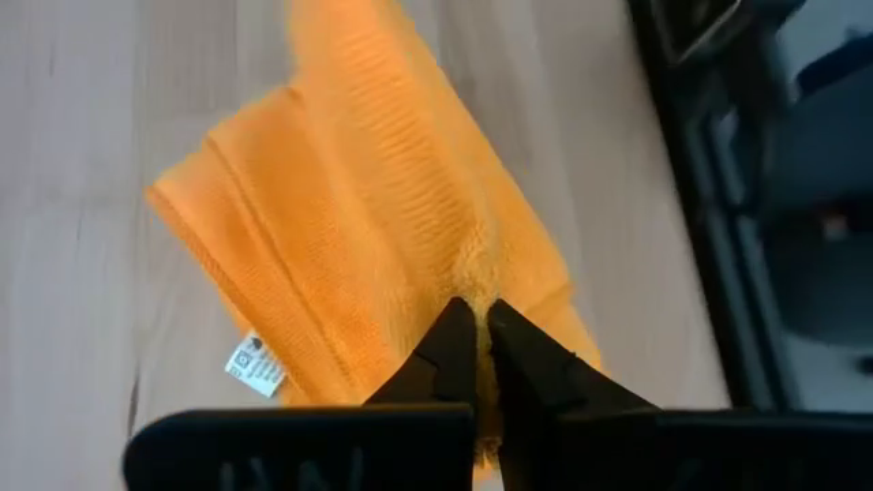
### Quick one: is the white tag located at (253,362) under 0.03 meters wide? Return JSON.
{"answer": true}

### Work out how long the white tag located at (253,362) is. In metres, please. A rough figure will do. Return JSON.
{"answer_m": 0.02}

